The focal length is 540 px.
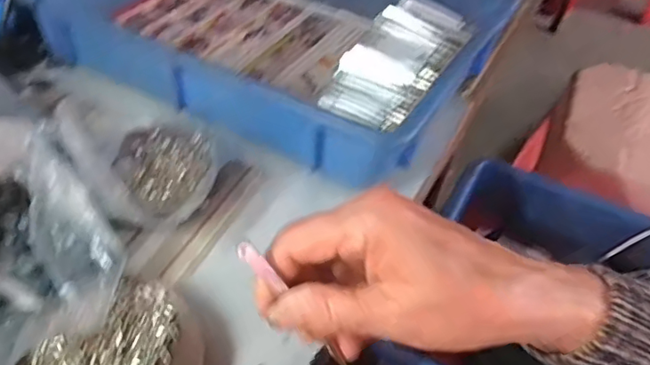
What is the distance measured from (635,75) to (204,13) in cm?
70.2

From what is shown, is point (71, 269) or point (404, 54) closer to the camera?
point (71, 269)

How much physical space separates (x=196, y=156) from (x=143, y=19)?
0.904 feet

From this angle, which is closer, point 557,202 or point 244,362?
point 244,362

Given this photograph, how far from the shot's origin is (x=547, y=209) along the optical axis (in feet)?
2.056

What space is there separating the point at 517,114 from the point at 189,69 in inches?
67.70

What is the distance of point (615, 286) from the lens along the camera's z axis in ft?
0.846

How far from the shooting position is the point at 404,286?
0.231m

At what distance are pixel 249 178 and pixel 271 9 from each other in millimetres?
300

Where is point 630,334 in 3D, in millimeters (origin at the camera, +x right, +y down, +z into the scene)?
(126, 65, 251)

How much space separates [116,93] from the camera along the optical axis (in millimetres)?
541

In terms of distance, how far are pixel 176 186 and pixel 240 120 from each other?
0.084 meters

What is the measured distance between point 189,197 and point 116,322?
12.5 centimetres

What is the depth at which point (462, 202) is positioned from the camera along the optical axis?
65.7 centimetres

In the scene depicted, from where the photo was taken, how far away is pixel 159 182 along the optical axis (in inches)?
17.10

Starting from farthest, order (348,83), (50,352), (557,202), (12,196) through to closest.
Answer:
(557,202), (348,83), (12,196), (50,352)

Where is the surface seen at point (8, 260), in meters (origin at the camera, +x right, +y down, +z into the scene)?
(-0.234, 0.058, 0.366)

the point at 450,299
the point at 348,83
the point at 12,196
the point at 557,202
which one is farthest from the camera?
the point at 557,202

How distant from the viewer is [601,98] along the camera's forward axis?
36.42 inches

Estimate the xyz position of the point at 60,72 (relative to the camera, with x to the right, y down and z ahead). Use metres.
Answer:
(-0.288, -0.121, 0.556)

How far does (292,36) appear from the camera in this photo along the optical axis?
0.628 meters

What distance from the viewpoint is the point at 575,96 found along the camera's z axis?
94.2 centimetres

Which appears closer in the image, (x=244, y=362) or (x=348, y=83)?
(x=244, y=362)
